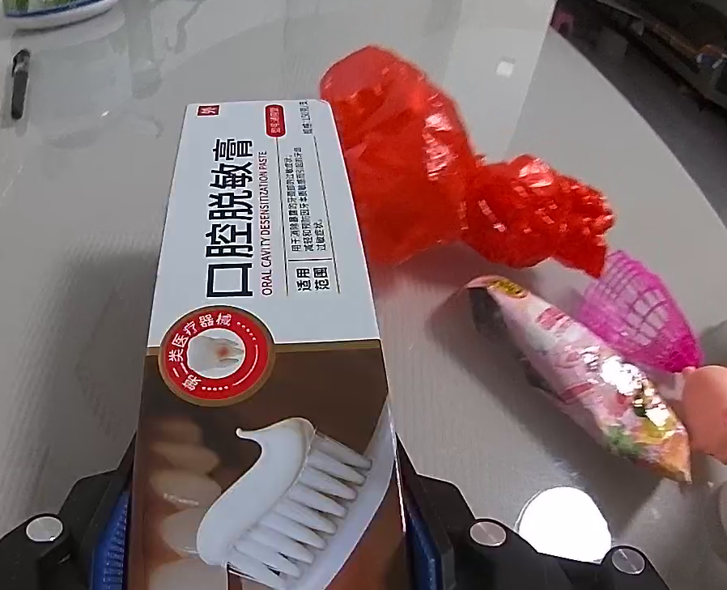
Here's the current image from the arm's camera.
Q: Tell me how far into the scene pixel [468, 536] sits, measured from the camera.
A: approximately 3.0 inches
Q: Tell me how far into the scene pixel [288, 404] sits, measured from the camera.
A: approximately 3.8 inches
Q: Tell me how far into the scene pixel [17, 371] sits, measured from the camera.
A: approximately 6.1 inches
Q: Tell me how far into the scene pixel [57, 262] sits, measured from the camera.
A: approximately 7.6 inches
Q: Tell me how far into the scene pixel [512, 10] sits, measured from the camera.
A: approximately 27.5 inches
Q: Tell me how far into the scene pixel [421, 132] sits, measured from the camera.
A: approximately 7.2 inches
